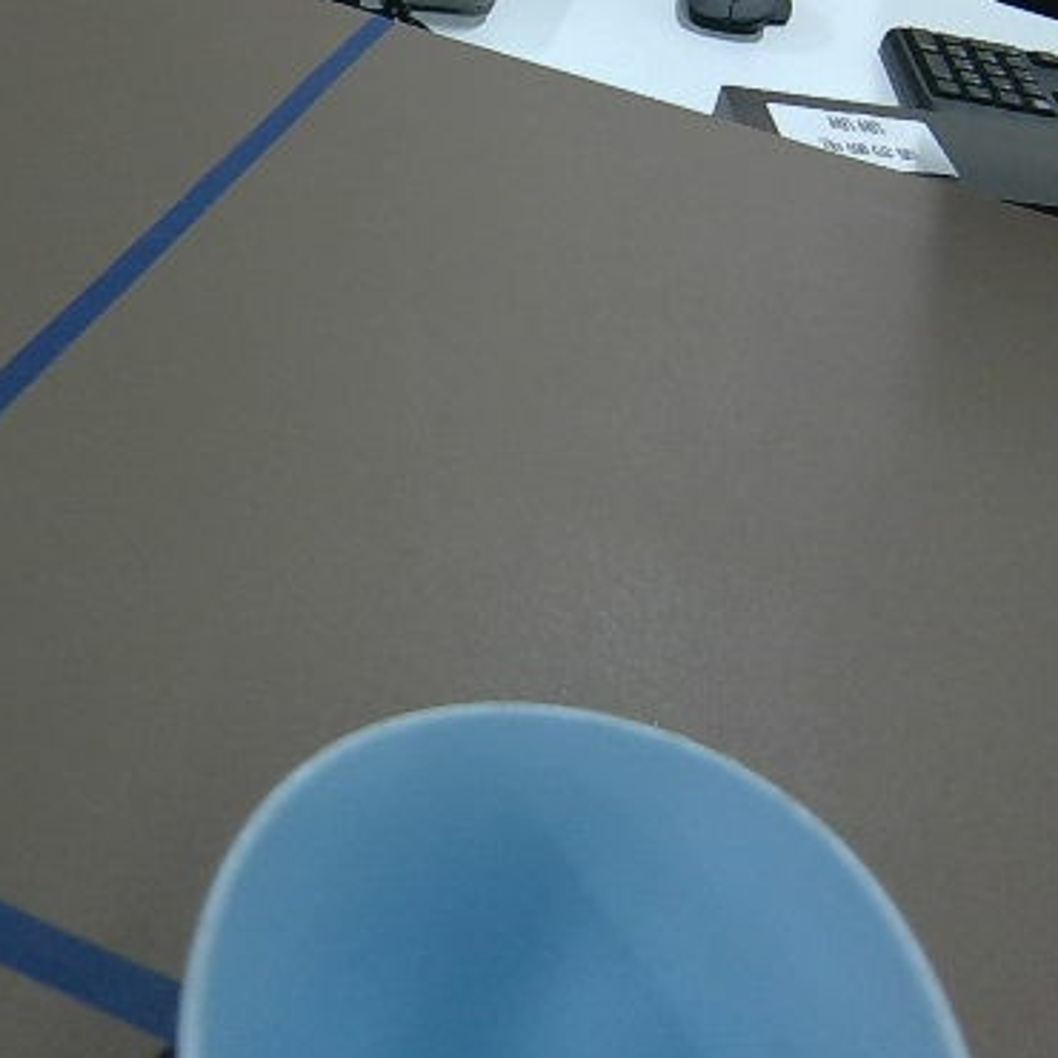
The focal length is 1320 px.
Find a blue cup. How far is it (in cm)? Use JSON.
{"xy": [493, 885], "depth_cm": 19.6}
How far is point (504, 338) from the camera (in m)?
0.40
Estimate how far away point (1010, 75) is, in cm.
79.5
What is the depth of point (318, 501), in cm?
33.9
